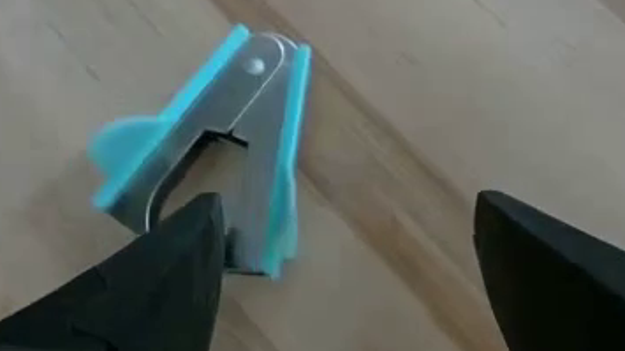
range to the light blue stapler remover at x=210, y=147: 13.1 cm
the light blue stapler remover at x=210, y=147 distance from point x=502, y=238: 6.7 cm
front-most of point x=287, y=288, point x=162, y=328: point x=162, y=328
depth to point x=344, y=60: 14.0 cm
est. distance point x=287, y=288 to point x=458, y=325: 3.9 cm
